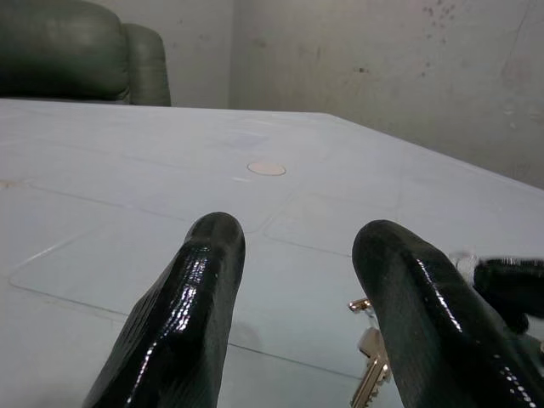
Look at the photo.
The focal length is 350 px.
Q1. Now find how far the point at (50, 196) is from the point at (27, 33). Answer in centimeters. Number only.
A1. 114.6

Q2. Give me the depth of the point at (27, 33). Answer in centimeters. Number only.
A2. 110.1

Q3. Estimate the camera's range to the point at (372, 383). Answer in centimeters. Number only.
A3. 15.6

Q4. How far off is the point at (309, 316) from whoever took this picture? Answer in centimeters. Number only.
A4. 19.0

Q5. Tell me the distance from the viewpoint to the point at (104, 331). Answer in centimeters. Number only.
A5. 16.4

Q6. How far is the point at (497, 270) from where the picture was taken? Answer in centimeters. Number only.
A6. 19.8

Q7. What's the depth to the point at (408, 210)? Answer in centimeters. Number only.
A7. 34.7

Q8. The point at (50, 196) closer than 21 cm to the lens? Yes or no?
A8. No.

